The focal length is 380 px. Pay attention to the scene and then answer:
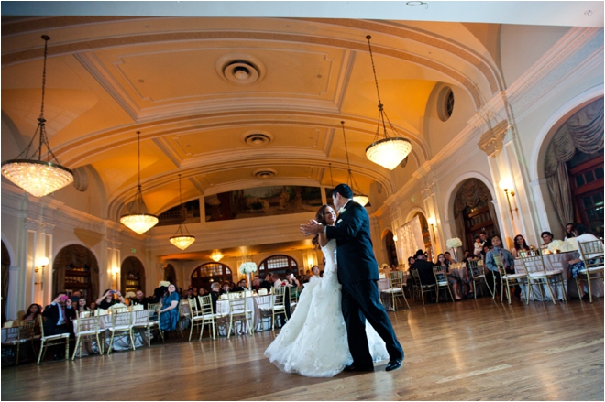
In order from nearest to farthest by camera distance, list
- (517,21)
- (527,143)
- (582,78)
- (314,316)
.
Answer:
(314,316), (517,21), (582,78), (527,143)

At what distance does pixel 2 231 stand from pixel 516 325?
1009 cm

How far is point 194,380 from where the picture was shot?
310 centimetres

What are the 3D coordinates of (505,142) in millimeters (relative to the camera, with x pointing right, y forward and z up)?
(4088, 7598, 1181)

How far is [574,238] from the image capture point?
18.3ft

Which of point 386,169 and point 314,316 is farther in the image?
point 386,169

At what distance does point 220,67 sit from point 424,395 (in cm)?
796

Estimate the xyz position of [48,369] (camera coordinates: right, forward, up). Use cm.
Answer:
(-357, 530, -237)

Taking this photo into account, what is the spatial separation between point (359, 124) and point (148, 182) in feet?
26.6

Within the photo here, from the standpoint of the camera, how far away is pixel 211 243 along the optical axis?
17734mm

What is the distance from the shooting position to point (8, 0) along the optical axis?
115 inches

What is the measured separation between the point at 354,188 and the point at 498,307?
40.0ft

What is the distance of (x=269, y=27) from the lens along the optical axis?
23.5 feet

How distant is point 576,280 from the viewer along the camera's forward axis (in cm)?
539

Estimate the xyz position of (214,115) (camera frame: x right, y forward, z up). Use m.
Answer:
(-2.38, 10.27, 2.32)

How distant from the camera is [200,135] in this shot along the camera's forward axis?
39.1ft

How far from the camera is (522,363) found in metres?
2.36

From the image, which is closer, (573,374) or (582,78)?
(573,374)

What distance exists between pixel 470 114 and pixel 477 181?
5.58ft

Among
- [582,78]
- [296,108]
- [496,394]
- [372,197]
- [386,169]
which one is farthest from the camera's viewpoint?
[372,197]

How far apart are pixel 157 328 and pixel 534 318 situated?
7432 mm

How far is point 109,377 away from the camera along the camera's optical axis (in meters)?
3.81

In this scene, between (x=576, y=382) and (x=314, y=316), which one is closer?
(x=576, y=382)
